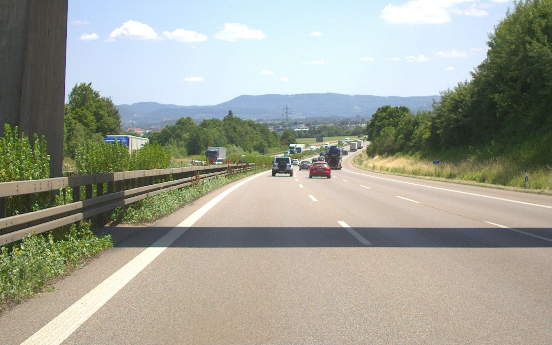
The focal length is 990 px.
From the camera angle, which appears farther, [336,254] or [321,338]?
[336,254]

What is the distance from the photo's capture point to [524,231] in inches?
849

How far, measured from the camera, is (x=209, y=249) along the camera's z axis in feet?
54.4

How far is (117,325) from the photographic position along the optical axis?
29.5ft

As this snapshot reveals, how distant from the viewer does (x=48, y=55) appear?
59.7 ft

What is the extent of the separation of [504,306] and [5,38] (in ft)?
34.1

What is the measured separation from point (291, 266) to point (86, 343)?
629 cm

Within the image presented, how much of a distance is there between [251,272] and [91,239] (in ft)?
13.4

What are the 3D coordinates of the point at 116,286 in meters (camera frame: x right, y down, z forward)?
(-1.88, 1.39, 11.74)

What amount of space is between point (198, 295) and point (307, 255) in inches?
188

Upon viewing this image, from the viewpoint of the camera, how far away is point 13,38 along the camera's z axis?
17073mm

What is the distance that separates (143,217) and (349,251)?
7773 millimetres

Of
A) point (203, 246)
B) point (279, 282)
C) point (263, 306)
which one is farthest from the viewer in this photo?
point (203, 246)

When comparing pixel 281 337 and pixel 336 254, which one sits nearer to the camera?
pixel 281 337

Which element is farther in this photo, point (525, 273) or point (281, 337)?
point (525, 273)

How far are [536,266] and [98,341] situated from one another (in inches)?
324

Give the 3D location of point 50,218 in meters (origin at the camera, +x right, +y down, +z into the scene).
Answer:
(-3.07, 0.67, 13.54)

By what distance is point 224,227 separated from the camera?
2175 cm

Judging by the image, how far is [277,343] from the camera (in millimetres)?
8180

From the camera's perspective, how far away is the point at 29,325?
905 centimetres

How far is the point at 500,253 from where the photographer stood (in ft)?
54.3

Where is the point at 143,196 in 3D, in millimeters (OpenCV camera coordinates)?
(-3124, 653, 23610)

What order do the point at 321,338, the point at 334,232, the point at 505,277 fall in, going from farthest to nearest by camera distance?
1. the point at 334,232
2. the point at 505,277
3. the point at 321,338
